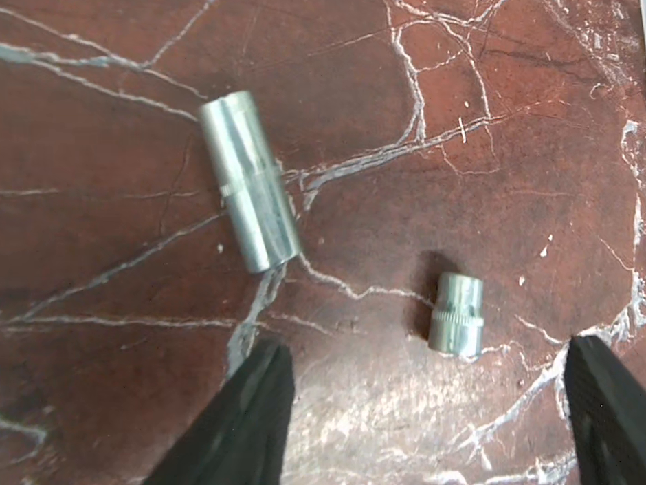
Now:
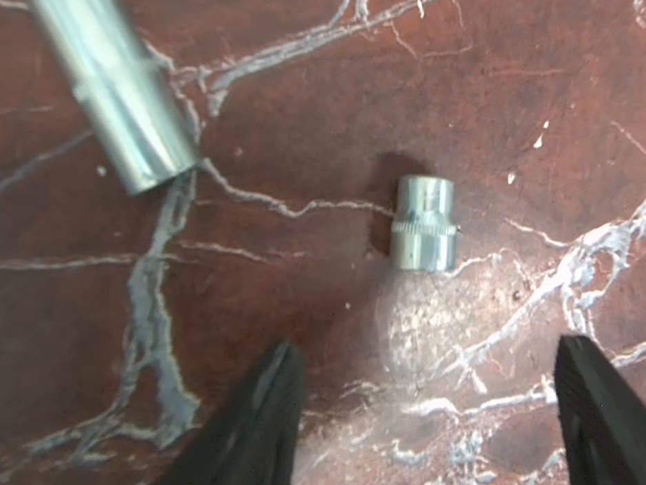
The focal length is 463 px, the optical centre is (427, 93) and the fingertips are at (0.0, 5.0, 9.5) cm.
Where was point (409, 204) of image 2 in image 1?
[448, 297]
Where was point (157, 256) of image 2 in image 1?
[251, 323]
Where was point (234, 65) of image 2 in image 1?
[325, 171]
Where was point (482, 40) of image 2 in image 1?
[506, 164]
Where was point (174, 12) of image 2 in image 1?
[287, 125]
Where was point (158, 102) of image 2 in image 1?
[281, 203]
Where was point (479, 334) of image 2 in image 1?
[489, 415]
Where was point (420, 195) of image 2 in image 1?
[458, 290]
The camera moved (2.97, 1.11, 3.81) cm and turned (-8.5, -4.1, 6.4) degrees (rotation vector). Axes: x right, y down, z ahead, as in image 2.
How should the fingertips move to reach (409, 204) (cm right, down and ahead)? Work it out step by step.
In image 1: (448, 297)
Lens distortion: small
With the camera's turn undone = (448, 297) rotated by (8.5, 4.1, -6.4) degrees = (497, 216)
Disparity in x = 497 - 409 = 88 px
Pixels from centre = 497 - 427 = 70 px
Depth = (focal length × move right - pixels from centre × move ahead) / disparity = (463 × 2.97 - 70 × 3.81) / 88 = (1375.11 - 266.7) / 88 = 1108.41 / 88 = 12.6 cm
Right of the camera ≈ -0.5 cm
Down from the camera ≈ 2.8 cm
Offset = (right, down, depth) - fingertips = (-0.5, 2.8, 12.6) - (0.0, 5.0, 9.5) = (-0.5, -2.2, 3.1) cm
Between the fingers? no
